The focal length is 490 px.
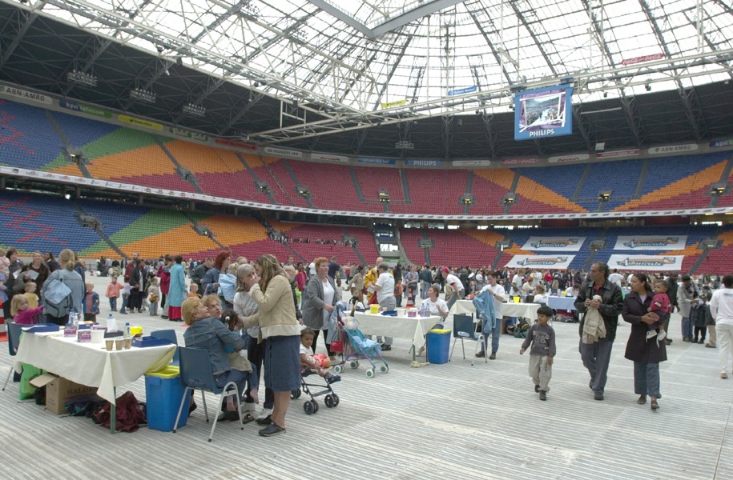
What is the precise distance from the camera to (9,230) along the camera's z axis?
2678 centimetres

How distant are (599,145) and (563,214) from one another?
6539 mm

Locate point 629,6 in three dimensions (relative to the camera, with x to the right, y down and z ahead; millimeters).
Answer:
(13901, -12354, 25781)

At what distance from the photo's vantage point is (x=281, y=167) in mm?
45531

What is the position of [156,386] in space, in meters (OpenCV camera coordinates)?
(-2.21, 1.55, 5.14)

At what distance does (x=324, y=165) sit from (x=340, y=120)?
1755cm

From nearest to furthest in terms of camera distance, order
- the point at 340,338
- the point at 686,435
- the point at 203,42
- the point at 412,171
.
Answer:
the point at 686,435
the point at 340,338
the point at 203,42
the point at 412,171

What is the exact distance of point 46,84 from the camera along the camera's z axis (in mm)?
31531

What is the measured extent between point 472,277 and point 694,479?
69.0 feet

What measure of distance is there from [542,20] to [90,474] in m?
30.3

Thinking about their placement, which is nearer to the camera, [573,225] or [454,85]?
[454,85]

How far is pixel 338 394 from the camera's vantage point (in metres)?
6.79

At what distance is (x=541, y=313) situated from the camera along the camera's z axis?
688 centimetres

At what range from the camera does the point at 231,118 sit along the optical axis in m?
37.8

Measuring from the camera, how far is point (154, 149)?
37062 millimetres

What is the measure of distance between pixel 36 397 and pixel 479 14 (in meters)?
29.5

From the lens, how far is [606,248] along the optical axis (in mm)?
39781

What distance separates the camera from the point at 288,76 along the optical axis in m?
31.0

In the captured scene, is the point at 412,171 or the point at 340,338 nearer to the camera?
the point at 340,338

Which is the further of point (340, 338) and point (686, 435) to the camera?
point (340, 338)

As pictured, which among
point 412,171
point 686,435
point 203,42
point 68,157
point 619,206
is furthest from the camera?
point 412,171

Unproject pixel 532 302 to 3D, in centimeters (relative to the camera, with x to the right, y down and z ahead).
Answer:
(454, 172, 1334)

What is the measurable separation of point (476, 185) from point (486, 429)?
4336 cm
